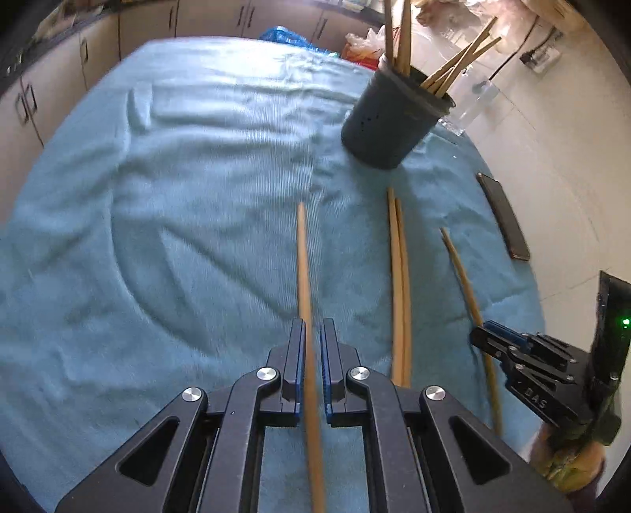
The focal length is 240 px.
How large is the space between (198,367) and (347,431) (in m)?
0.098

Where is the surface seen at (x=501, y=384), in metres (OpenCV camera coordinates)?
(0.207, 0.134, 0.182)

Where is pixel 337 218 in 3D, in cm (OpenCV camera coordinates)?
(1.9, -3.5, 18.8)

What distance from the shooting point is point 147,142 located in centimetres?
15.6

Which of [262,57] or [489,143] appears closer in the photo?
[262,57]

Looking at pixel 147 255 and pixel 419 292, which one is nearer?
pixel 147 255

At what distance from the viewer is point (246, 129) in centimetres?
19.5

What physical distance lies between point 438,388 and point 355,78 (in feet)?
1.497

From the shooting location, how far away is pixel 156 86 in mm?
187

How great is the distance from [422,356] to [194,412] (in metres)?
0.163

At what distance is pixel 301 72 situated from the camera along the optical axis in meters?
0.281

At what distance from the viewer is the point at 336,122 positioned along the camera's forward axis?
0.804 feet

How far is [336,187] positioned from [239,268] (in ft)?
0.356

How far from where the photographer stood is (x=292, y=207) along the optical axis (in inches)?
6.96

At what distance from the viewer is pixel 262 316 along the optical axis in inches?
5.50

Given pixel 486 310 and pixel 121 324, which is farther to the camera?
pixel 486 310

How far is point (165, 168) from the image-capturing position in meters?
0.153

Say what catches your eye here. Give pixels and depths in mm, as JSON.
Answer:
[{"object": "blue cloth", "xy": [158, 197], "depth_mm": 143}, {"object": "dark utensil holder", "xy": [391, 122], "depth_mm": 181}, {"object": "single chopstick", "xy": [303, 261], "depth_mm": 163}]
